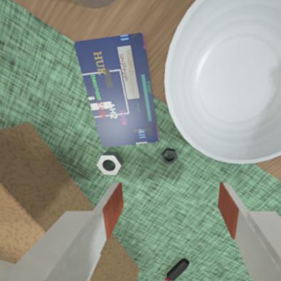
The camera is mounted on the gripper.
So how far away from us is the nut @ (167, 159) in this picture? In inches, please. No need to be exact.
6

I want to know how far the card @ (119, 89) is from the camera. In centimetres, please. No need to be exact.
14

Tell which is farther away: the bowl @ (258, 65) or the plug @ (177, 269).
plug

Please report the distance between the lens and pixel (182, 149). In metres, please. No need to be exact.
0.15

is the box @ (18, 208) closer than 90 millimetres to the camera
nope

